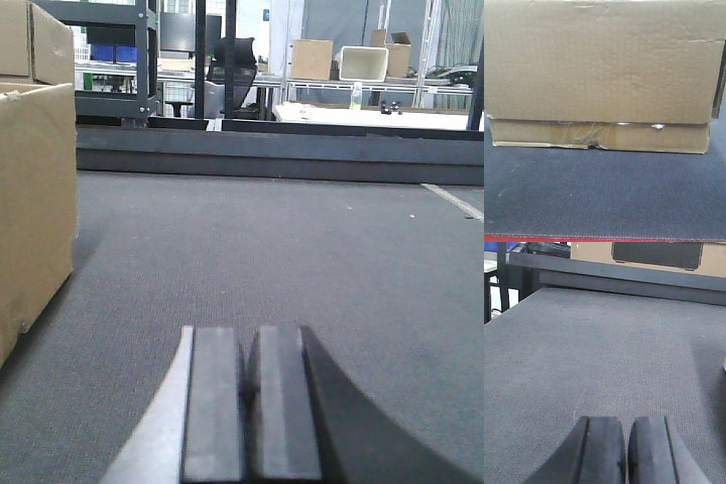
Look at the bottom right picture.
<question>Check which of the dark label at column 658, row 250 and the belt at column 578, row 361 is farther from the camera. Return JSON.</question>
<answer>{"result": "dark label"}</answer>
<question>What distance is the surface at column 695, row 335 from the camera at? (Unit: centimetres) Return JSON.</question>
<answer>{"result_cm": 70.2}</answer>
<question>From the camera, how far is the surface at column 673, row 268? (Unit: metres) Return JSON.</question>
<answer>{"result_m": 0.929}</answer>
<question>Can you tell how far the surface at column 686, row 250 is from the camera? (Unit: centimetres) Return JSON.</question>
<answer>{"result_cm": 91.2}</answer>
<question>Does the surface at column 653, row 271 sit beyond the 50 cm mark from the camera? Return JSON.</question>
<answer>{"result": true}</answer>
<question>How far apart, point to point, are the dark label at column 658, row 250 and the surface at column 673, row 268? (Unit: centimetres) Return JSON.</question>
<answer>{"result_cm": 6.1}</answer>
